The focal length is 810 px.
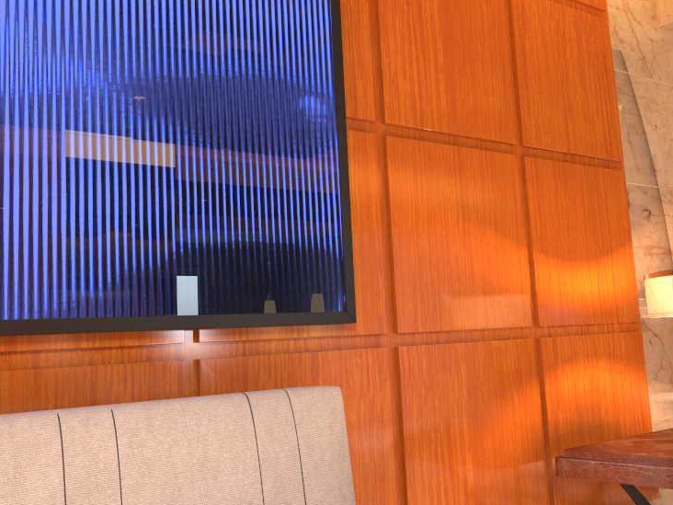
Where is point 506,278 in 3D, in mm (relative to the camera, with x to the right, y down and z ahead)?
(712, 108, 3398)

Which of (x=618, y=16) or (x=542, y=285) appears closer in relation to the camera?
(x=542, y=285)

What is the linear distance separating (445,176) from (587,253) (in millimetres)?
935

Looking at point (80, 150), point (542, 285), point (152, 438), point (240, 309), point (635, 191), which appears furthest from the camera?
point (635, 191)

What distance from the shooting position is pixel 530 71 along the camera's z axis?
3.66 meters

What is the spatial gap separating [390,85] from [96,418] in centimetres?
170

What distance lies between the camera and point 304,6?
9.43 feet

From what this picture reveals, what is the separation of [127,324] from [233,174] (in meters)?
0.59

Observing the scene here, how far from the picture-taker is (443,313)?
3.16m

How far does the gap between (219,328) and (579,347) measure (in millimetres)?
1798

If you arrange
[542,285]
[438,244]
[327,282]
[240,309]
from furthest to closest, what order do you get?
[542,285] → [438,244] → [327,282] → [240,309]

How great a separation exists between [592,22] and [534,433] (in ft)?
6.79

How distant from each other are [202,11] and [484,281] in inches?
60.7

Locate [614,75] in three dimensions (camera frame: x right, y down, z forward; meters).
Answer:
(1.45, -0.92, 4.15)

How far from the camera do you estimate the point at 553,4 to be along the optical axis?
384 centimetres

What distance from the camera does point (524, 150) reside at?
3.60m

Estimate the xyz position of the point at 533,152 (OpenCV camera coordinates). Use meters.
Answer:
(0.90, -0.45, 3.64)

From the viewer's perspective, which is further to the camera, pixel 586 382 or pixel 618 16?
pixel 618 16

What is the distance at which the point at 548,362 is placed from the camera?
137 inches

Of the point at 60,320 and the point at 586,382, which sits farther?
the point at 586,382

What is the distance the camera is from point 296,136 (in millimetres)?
2786

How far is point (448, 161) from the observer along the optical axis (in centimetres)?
328

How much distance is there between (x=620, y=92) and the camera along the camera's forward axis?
13.6 ft
